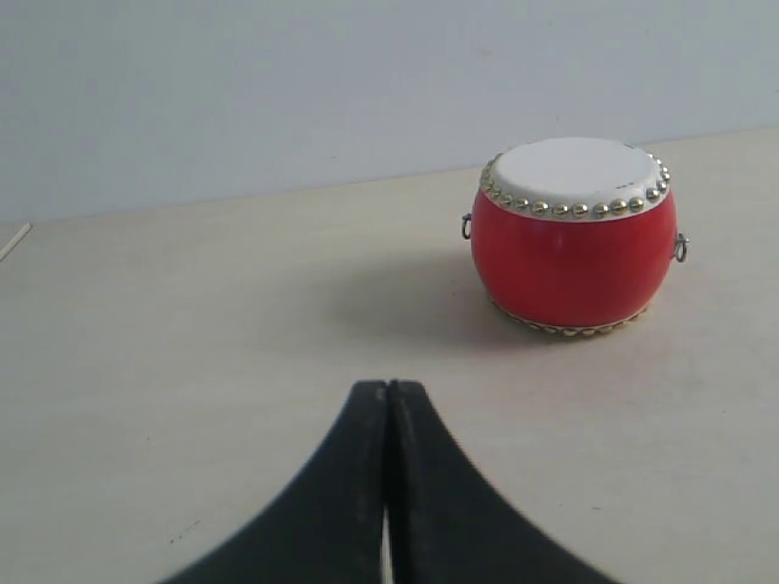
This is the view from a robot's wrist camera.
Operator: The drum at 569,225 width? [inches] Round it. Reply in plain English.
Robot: The drum at 569,225 is roughly 5 inches across.
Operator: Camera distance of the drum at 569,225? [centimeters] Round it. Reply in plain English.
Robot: From the viewpoint of this photo, the drum at 569,225 is 37 centimeters away.
